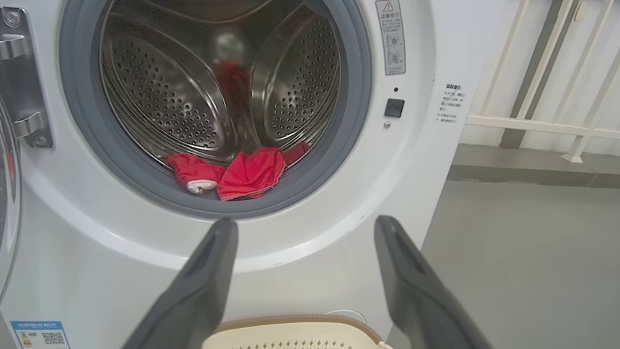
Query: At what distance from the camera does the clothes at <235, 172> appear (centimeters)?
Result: I'd say 47.4 centimeters.
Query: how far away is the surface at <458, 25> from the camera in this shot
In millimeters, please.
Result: 366 millimeters.
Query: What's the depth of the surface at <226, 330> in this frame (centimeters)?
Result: Roughly 47.5 centimeters.
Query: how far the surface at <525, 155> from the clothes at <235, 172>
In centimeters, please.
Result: That's roughly 150.3 centimeters.
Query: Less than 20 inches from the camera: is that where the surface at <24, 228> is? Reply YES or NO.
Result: YES.
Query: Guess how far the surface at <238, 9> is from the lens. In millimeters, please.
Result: 592 millimeters, roughly.
